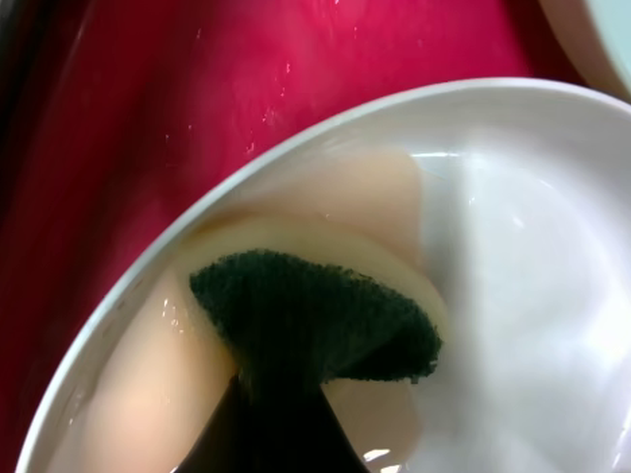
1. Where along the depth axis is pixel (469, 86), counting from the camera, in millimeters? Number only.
96
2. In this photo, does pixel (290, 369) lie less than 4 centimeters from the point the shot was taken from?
no
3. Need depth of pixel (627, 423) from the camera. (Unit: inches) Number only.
5.5
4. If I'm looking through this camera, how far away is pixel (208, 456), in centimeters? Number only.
5.9
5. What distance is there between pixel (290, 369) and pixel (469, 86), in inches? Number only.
2.8
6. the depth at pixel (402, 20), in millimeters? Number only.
94
